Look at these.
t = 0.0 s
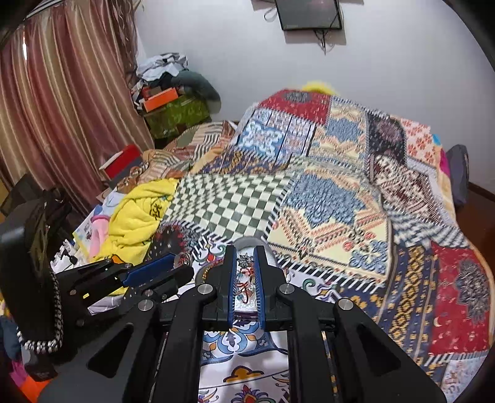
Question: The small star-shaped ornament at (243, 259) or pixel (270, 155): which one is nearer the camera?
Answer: The small star-shaped ornament at (243, 259)

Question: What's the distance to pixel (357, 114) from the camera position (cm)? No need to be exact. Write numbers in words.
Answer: Fifty-two centimetres

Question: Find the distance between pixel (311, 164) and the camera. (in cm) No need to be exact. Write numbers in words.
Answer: Thirty-nine centimetres

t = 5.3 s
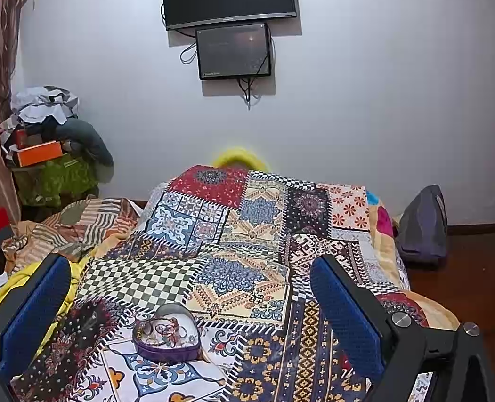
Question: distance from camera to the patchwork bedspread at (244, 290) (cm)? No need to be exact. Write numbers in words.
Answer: Fifty centimetres

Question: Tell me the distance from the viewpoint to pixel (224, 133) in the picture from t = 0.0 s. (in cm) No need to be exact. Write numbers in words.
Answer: Ninety-eight centimetres

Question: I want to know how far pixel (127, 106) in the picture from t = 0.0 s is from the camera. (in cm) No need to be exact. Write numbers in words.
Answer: One hundred thirty-nine centimetres

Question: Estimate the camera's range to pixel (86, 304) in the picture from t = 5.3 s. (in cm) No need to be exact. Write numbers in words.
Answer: Forty-seven centimetres

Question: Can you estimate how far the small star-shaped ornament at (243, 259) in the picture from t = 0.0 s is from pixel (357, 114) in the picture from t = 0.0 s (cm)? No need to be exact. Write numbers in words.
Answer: Sixty-two centimetres

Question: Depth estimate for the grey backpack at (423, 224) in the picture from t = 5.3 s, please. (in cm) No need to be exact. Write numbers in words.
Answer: One hundred forty-one centimetres

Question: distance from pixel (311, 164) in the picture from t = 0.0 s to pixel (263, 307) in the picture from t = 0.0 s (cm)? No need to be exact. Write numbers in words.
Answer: Thirty-seven centimetres

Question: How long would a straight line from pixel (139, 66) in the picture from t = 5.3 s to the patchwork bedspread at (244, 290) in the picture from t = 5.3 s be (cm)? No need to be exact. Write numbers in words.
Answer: One hundred fifty-eight centimetres

